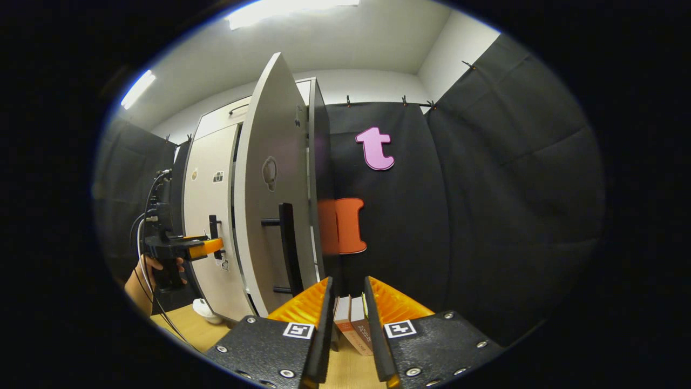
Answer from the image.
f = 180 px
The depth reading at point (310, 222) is 404 millimeters.
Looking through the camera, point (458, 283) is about 621 millimeters away.
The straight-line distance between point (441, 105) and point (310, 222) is 1050 millimeters.
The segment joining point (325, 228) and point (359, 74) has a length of 2222 millimeters.
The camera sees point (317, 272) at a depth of 387 millimeters.
